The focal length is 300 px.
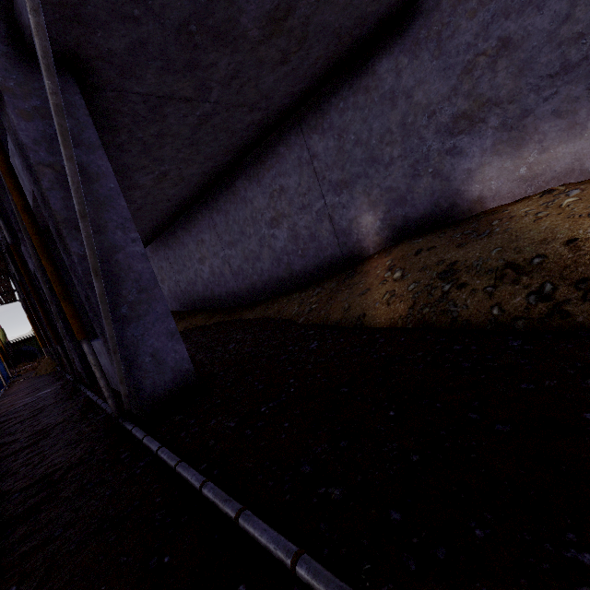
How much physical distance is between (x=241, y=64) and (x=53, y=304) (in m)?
4.43

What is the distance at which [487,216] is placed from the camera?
348 centimetres

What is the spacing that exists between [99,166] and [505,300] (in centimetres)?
388

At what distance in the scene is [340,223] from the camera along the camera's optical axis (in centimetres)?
555

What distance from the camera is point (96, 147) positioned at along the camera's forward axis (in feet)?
9.60

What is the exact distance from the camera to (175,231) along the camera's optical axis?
10.3 meters

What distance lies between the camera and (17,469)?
2844 mm

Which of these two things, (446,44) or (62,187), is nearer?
(62,187)

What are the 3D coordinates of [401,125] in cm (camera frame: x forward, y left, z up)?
(429, -155, 246)

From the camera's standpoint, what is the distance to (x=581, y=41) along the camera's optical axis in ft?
9.61

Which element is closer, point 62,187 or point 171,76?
point 62,187

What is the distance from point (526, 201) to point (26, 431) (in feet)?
22.9

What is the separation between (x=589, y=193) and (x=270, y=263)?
5.69 meters

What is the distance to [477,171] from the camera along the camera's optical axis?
12.6 ft

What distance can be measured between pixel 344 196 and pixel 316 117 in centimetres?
144

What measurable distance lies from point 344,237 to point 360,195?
0.82 m

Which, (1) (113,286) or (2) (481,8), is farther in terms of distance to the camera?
(2) (481,8)

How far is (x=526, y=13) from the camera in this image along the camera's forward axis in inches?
123

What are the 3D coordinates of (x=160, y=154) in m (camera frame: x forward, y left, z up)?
(5.21, 2.37, 2.48)

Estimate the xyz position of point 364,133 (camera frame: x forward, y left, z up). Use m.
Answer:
(4.69, -1.11, 2.57)

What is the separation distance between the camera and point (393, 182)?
4.63 meters

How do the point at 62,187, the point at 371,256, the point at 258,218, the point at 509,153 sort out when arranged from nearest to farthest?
the point at 62,187 → the point at 509,153 → the point at 371,256 → the point at 258,218

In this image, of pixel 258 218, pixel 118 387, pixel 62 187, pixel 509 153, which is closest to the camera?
pixel 62 187
